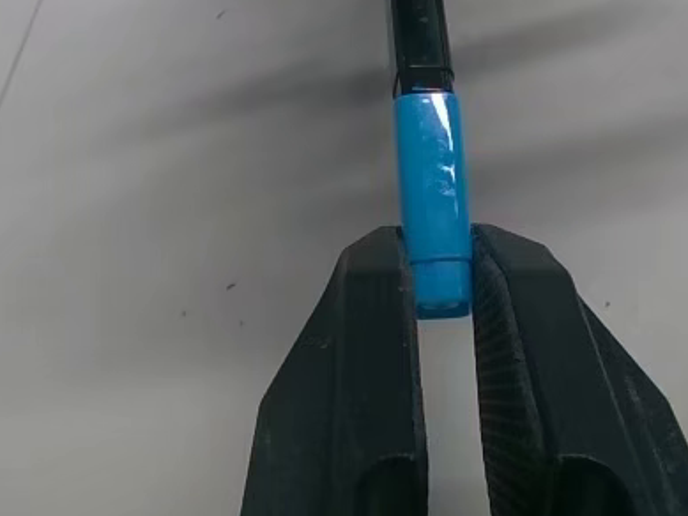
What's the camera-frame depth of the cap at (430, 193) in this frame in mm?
100 millimetres
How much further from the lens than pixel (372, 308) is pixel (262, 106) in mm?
142 millimetres
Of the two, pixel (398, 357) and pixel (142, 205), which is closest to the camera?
pixel (398, 357)
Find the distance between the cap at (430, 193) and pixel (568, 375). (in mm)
40 millimetres
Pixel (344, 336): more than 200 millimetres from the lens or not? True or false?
false
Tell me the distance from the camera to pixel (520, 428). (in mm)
67 millimetres
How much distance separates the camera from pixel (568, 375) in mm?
67 millimetres
